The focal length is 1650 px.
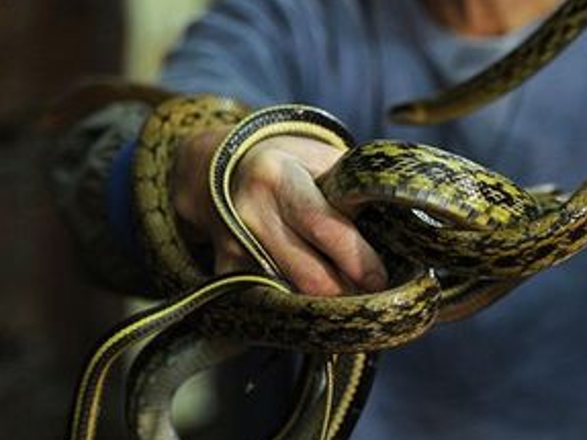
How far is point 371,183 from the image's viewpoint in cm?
91

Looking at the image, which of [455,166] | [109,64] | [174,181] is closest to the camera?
[455,166]

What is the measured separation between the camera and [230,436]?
1.46 m

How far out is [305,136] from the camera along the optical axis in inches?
39.7

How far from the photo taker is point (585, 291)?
133 cm

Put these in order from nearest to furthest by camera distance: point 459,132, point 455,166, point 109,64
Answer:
point 455,166
point 459,132
point 109,64

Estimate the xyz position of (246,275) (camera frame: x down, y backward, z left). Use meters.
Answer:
(0.03, -0.93, 0.03)

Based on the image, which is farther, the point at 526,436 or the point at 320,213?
the point at 526,436

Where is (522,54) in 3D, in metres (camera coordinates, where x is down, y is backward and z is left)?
(-0.12, -1.22, -0.17)

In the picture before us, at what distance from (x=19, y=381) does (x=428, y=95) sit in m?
1.68

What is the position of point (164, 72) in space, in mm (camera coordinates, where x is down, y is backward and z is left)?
(-126, -1425, 110)

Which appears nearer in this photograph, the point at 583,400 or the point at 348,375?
the point at 348,375

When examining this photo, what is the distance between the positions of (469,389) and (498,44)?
283 millimetres

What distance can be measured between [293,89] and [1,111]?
144 centimetres

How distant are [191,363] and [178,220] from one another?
11 cm

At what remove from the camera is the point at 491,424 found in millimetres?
1325

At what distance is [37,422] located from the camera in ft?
9.69

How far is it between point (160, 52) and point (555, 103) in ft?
7.39

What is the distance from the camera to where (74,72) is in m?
3.11

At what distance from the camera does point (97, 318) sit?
10.7ft

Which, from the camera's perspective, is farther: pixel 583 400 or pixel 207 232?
pixel 583 400

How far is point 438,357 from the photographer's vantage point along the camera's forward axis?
1333 mm

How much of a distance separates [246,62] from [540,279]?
0.31m
